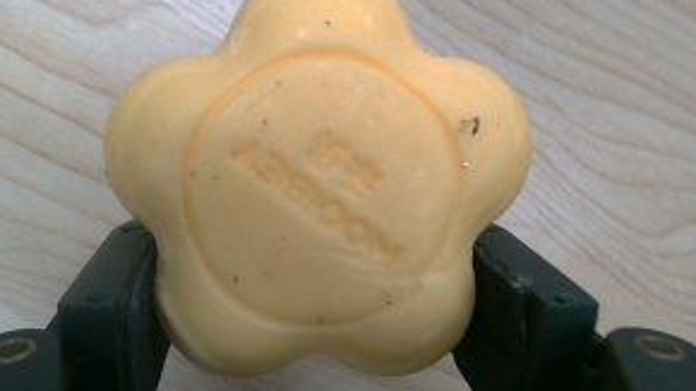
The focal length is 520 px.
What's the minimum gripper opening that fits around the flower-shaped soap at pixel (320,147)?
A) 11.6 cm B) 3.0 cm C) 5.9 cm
C)

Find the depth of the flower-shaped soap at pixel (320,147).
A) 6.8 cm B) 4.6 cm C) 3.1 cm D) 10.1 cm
A)

